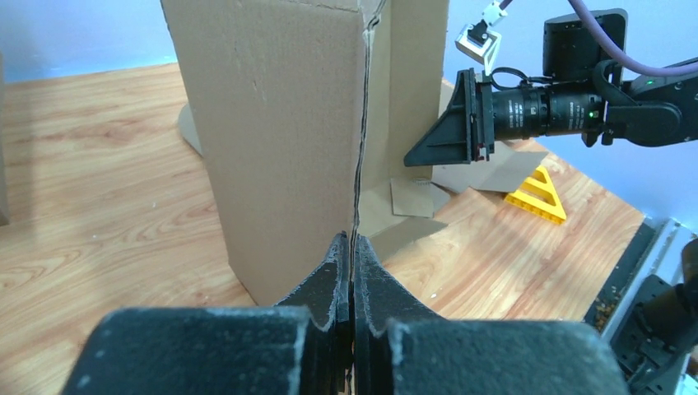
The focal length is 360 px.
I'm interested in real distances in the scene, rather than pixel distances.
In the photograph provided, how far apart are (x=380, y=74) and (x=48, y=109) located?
17.39 inches

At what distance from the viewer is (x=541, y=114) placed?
1.150ft

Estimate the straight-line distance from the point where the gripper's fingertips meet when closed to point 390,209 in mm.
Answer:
303

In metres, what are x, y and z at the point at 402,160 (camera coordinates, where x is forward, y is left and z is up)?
(0.440, -0.059, 0.050)

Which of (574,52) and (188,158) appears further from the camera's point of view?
(188,158)

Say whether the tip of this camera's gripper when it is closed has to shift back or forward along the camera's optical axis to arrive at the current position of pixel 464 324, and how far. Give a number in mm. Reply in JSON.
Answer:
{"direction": "back", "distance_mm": 116}

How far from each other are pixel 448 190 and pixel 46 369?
1.624 feet

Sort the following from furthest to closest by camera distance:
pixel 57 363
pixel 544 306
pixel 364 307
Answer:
pixel 544 306, pixel 57 363, pixel 364 307

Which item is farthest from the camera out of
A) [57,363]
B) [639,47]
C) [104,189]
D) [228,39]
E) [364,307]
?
[639,47]

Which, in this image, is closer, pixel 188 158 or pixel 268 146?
pixel 268 146

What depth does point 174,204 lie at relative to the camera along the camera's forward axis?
16.10 inches

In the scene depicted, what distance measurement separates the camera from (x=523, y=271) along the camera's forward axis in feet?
1.54

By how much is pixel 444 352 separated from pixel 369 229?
396mm

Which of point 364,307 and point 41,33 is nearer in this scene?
point 364,307

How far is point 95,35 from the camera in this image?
20.60 inches

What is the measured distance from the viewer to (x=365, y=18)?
0.12 meters

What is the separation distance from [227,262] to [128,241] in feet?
0.34

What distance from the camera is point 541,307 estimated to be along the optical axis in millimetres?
436

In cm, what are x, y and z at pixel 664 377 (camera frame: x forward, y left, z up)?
(40.1, -35.2, -20.1)

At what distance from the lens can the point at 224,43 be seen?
0.608 feet

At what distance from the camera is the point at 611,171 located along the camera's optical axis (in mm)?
694

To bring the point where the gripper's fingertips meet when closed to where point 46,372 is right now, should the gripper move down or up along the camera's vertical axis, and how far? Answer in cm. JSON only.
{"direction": "down", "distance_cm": 11.6}

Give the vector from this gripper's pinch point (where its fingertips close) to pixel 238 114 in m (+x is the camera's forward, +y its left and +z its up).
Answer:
(0.057, 0.067, 0.068)

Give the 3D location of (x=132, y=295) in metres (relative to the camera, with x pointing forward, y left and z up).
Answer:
(0.328, 0.207, -0.088)

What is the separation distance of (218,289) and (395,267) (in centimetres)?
19.8

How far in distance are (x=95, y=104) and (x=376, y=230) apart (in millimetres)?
429

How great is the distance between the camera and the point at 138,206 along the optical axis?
0.40 metres
